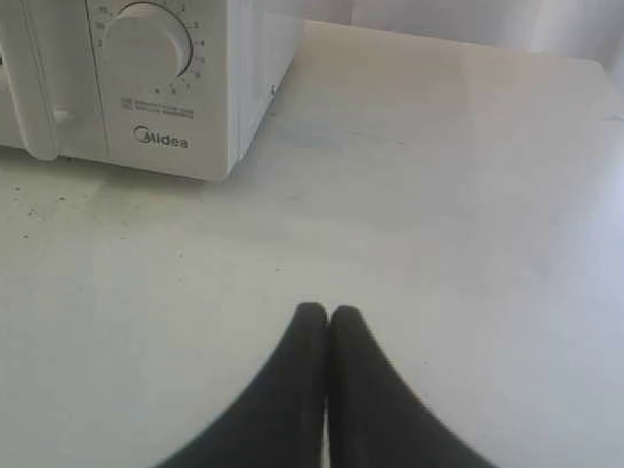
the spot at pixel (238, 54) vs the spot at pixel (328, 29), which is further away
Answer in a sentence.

The spot at pixel (328, 29) is more distant.

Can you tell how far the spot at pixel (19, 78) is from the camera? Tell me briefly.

334mm from the camera.

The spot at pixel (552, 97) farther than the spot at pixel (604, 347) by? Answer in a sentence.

My estimate is 268mm.

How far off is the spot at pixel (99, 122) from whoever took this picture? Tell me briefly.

378mm.

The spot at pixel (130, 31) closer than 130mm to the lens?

no

